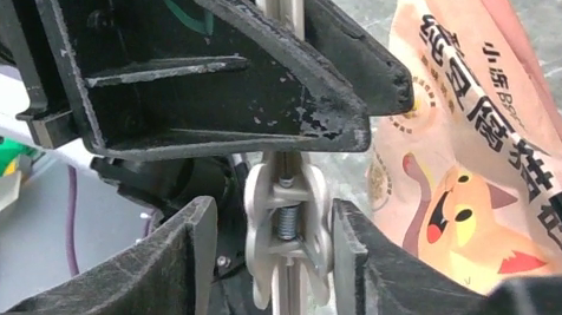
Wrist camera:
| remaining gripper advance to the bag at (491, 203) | 7.3 cm. |
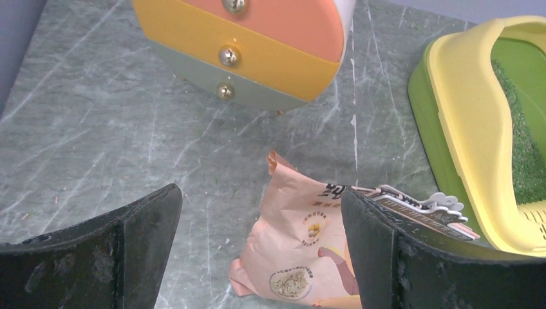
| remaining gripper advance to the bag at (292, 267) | 1.5 cm. |
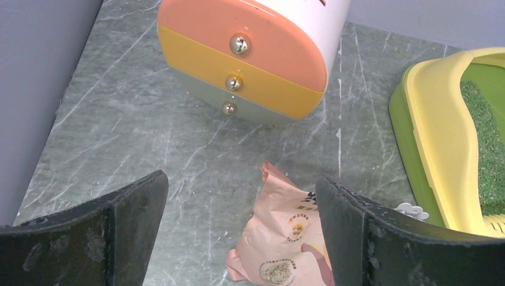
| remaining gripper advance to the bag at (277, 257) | 1.5 cm. |
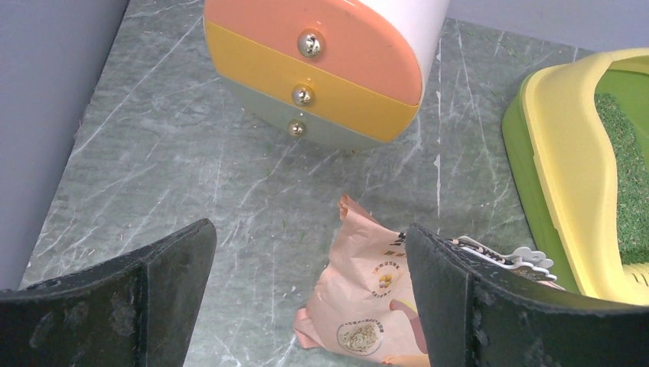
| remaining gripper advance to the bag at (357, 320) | 2.4 cm. |
